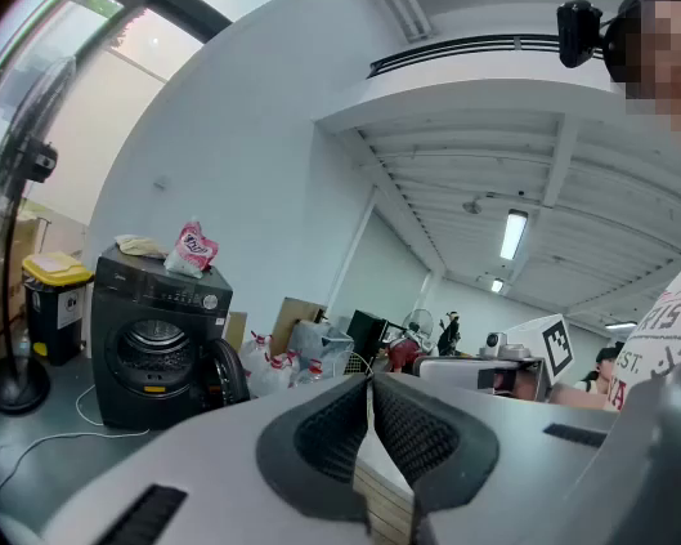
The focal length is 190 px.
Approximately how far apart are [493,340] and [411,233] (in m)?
3.623

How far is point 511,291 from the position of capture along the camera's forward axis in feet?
12.334

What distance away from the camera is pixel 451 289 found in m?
5.140

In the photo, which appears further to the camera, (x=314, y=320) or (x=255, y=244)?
(x=314, y=320)

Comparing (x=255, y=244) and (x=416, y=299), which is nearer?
(x=255, y=244)

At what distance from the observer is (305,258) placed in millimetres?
2053

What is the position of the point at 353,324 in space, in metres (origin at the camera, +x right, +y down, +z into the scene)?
(0.185, 0.774, 2.844)

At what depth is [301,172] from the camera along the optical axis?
1.733 metres

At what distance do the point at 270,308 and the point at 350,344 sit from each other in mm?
917

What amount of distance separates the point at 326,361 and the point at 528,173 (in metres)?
2.624

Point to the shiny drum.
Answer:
[156, 336]

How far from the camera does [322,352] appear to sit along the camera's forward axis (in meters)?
1.732

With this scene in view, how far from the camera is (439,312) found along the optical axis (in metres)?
5.123

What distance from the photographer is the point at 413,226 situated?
335.1 cm

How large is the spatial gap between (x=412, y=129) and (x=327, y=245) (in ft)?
4.926

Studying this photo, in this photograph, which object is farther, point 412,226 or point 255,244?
point 412,226

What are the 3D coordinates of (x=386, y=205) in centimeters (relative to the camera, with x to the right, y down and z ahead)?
(68.9, -102.7, 281.3)

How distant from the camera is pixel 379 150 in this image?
2.085 meters
